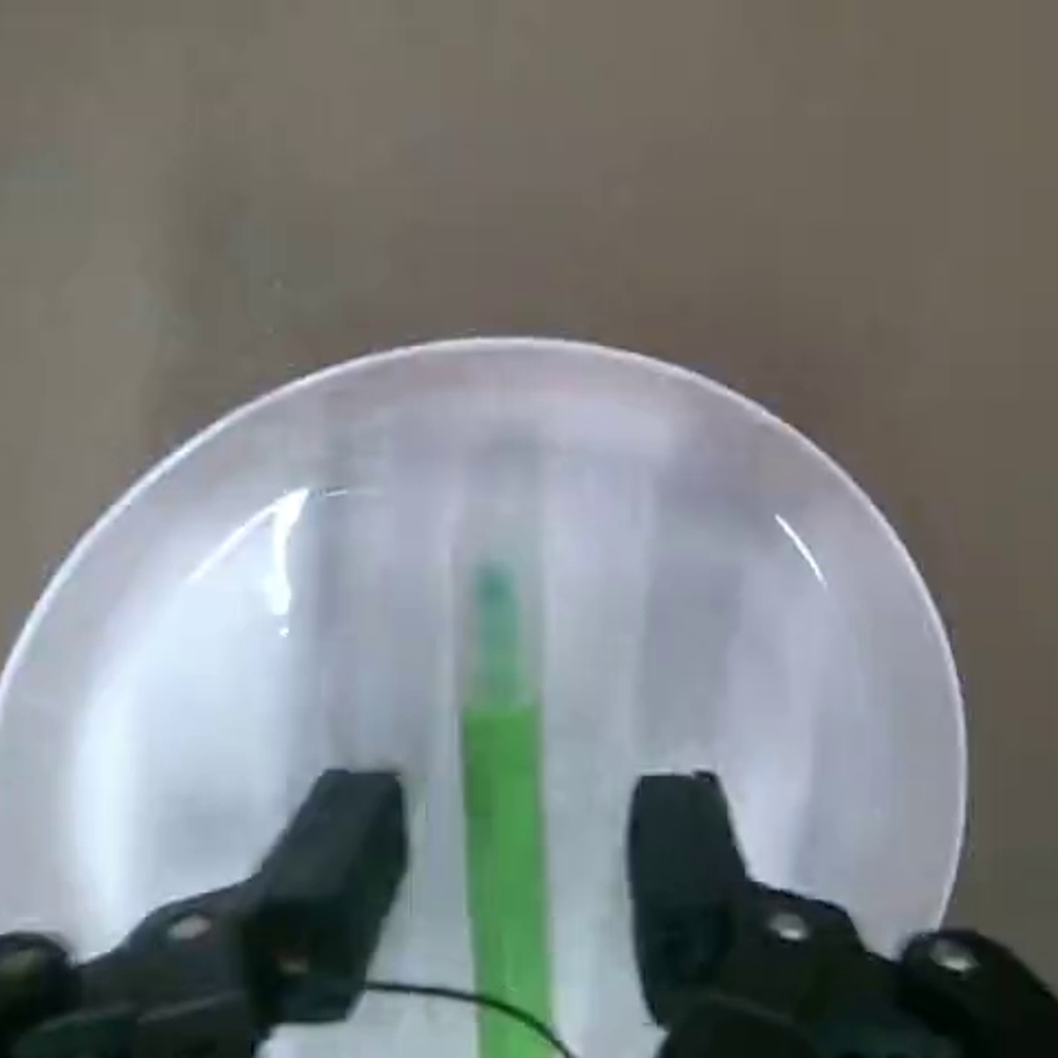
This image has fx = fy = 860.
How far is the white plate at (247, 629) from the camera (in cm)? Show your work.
True size ≈ 17.8 cm
Edges: (47, 591), (964, 774)
Size in the image = √((964 − 47)² + (774 − 591)²) = 935 px
Distance = focal length × true size / size in the image = 860 × 17.8 / 935 = 16.4 cm
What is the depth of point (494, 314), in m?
0.166
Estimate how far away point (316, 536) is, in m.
0.162
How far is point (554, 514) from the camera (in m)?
0.168
